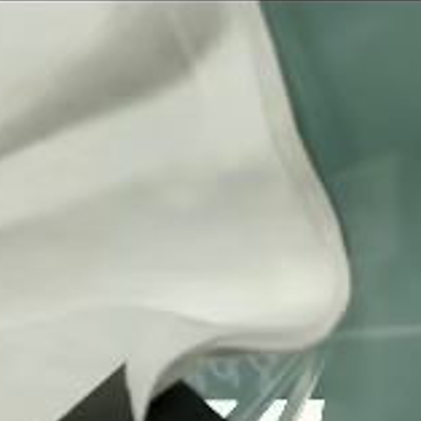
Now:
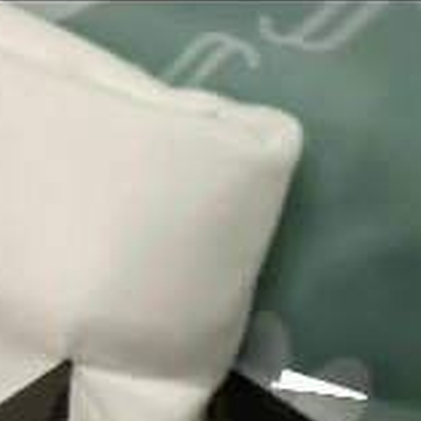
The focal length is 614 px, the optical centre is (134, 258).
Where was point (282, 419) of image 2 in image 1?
on the gripper
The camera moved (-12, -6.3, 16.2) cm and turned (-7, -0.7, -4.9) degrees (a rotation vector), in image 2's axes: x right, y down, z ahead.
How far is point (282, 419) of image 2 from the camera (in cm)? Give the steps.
Match in image 1: it moves with the camera, so can't triangulate
Depth ≈ 14.6 cm
